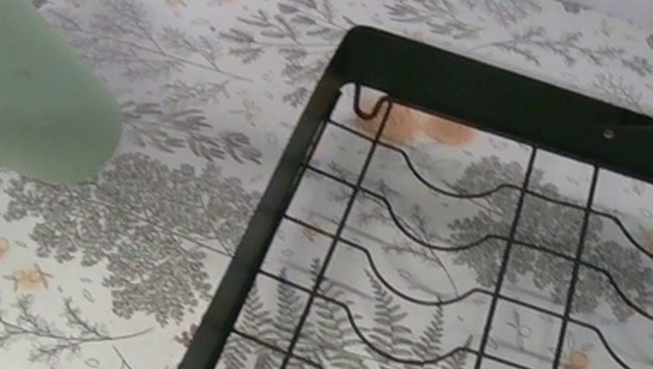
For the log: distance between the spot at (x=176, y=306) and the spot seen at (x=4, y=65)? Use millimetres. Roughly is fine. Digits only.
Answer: 165
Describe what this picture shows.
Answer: A dark rack with a flat rim and wavy wires rests on white fabric printed with grey plants and small orange flowers, with part of a smooth pale green object at the upper left.
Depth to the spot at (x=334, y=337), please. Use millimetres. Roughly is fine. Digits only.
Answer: 393
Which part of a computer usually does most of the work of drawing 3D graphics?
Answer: The graphics processor (GPU)
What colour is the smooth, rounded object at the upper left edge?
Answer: Pale mint green
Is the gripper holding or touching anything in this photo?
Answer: No gripper fingers can be clearly made out, and nothing appears to be held.
